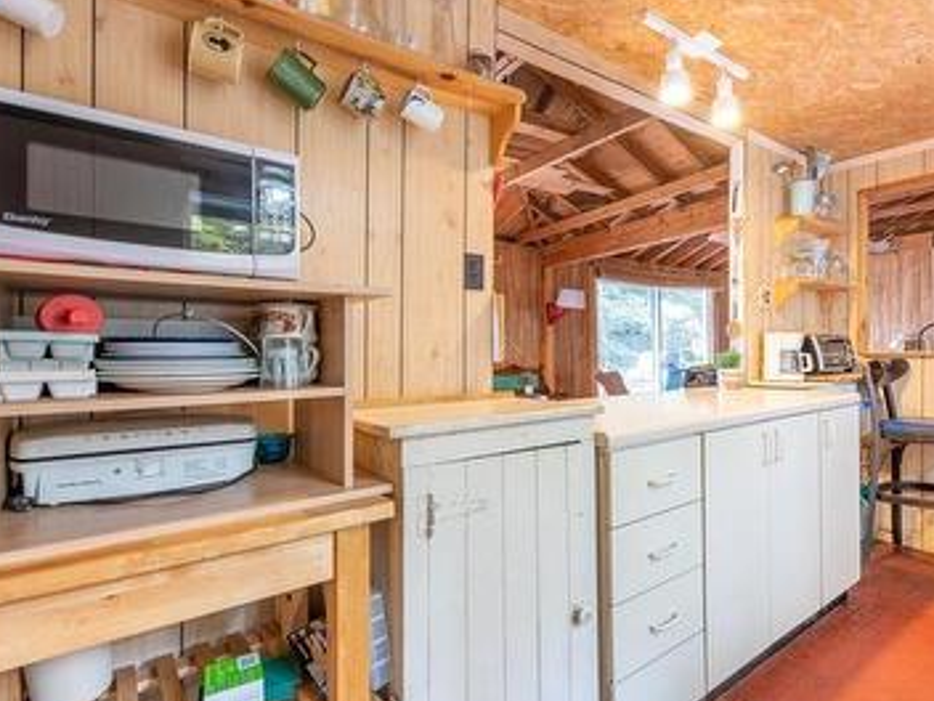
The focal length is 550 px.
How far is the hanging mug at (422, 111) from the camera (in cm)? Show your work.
Edge pixels: (403, 99), (444, 121)
Physical size ≈ 12.0 cm
Size in the image = √((444 − 403)² + (121 − 99)²) = 47 px
Distance = focal length × physical size ÷ size in the image = 550 × 12.0 ÷ 47 = 140.4 cm
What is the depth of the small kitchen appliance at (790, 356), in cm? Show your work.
Edge pixels: (787, 330), (787, 381)
Physical size ≈ 24.8 cm
Size in the image = 381 − 330 = 51 px
Distance = focal length × physical size ÷ size in the image = 550 × 24.8 ÷ 51 = 267.5 cm
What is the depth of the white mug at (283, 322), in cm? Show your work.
Edge pixels: (256, 318), (316, 324)
Physical size ≈ 11.4 cm
Size in the image = √((316 − 256)² + (324 − 318)²) = 60 px
Distance = focal length × physical size ÷ size in the image = 550 × 11.4 ÷ 60 = 104.5 cm
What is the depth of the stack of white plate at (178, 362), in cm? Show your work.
Edge pixels: (95, 365), (259, 365)
Physical size ≈ 27.1 cm
Size in the image = 259 − 95 = 164 px
Distance = focal length × physical size ÷ size in the image = 550 × 27.1 ÷ 164 = 90.9 cm
